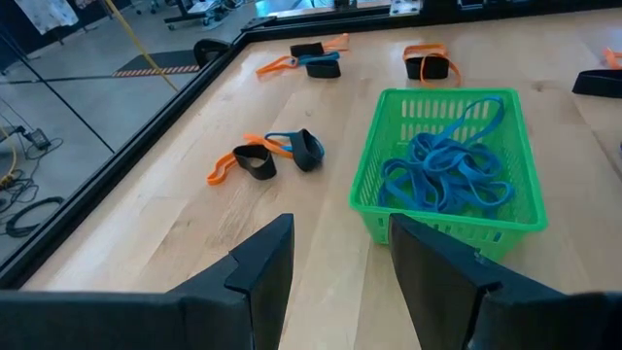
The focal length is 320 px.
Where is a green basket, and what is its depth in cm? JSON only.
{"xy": [455, 220], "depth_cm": 18.2}
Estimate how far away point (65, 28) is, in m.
4.30
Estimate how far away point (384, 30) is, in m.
0.55
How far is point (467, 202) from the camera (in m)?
0.23
